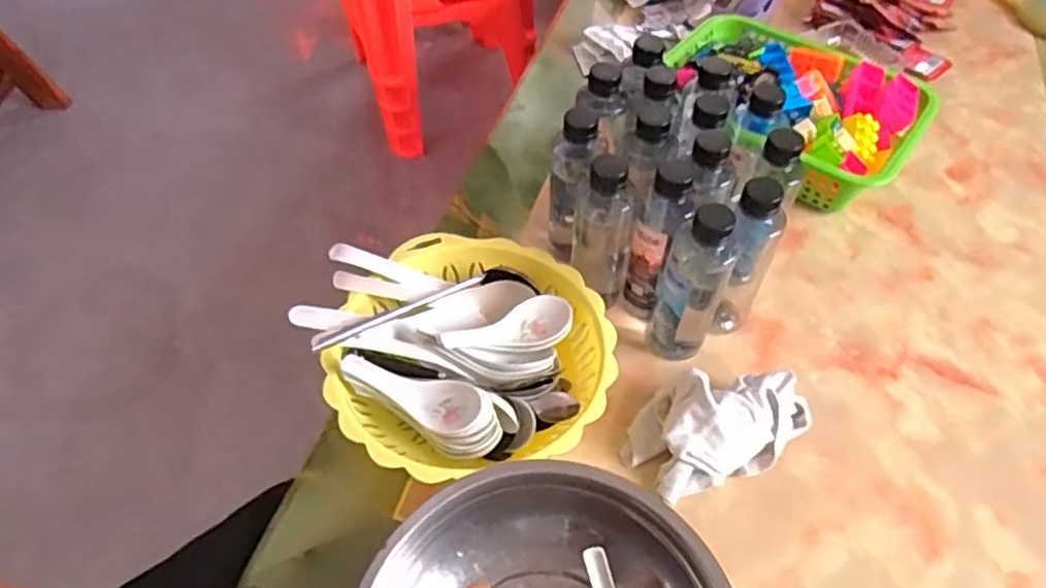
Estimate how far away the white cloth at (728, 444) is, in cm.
58.8
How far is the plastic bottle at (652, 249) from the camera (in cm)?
63.9
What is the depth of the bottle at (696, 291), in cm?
60.5
